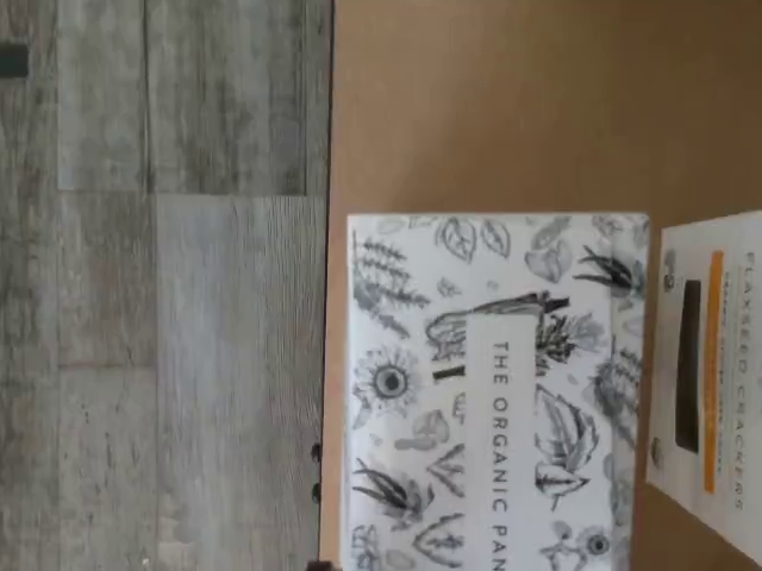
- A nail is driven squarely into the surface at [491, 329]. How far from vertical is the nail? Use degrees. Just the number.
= 6
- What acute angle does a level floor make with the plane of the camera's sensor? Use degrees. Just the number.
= 1
